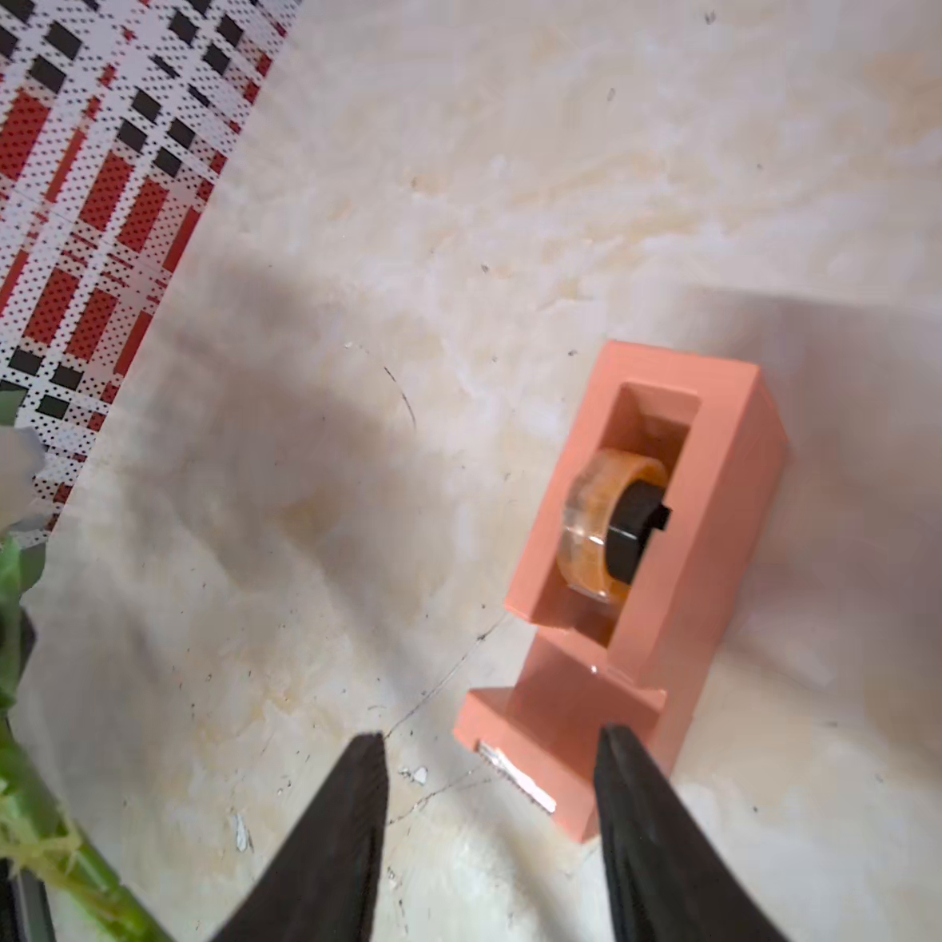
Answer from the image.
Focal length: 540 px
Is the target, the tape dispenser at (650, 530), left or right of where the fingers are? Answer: Pretty sure it's right.
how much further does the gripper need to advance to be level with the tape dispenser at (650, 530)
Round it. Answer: 5 centimeters forward.
